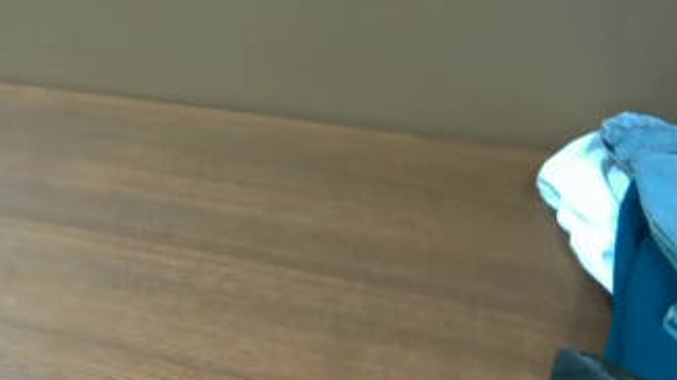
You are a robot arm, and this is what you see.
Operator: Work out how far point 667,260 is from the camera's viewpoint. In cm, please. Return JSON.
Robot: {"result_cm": 42.0}
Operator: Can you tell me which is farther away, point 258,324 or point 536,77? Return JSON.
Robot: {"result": "point 536,77"}
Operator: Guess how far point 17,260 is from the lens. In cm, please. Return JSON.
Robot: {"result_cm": 40.7}
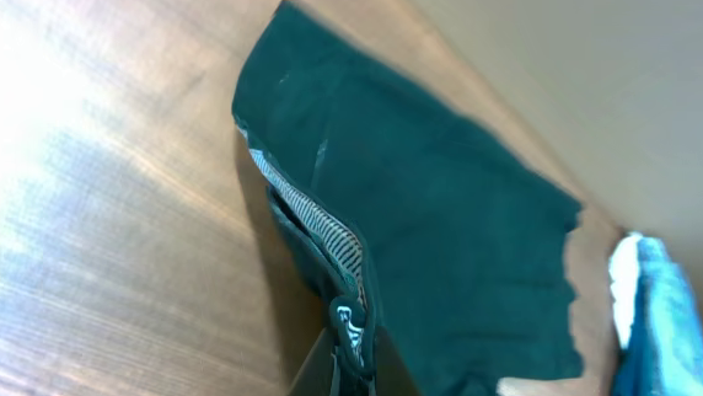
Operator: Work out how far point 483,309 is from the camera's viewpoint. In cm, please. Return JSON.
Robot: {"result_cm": 45.1}
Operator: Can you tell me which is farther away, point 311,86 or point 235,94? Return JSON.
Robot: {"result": "point 311,86"}
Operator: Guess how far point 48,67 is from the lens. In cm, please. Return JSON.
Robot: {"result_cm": 26.8}
